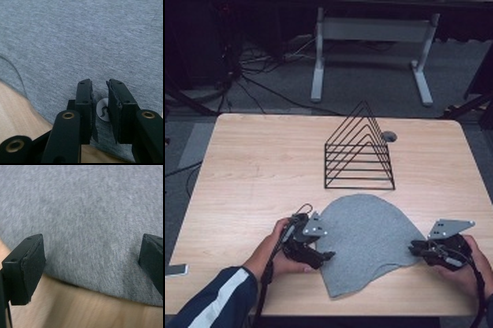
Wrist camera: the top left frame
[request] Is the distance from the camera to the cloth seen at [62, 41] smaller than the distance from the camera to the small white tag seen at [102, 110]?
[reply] no
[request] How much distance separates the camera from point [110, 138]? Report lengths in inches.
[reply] around 3.4 in
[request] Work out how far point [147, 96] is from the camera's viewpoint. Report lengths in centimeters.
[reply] around 9.6 cm
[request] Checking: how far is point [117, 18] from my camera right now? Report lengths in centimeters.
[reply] around 14.1 cm
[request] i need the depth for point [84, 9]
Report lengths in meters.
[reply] around 0.141 m
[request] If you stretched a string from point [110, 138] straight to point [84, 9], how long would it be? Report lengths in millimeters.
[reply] around 117 mm
